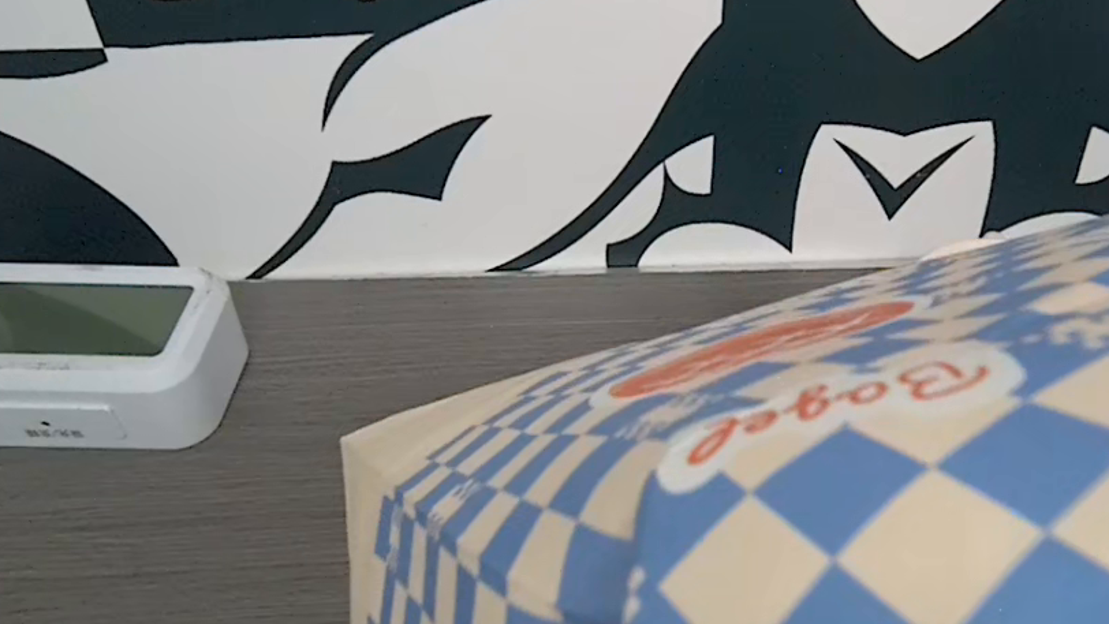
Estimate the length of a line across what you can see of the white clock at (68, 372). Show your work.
Actual span ≈ 8.4 cm
Edges: (67, 447), (70, 266)
Span in the image = √((70 − 67)² + (447 − 266)²) = 181 px
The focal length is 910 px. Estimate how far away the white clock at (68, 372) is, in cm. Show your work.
Distance from the camera = focal length × actual span ÷ span in the image = 910 × 8.4 ÷ 181 = 42.2 cm
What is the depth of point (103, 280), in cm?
44.9
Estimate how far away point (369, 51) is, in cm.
49.7
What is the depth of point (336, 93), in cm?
50.9
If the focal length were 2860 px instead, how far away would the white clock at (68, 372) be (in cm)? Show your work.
Distance from the camera = focal length × actual span ÷ span in the image = 2860 × 8.4 ÷ 181 = 132.7 cm
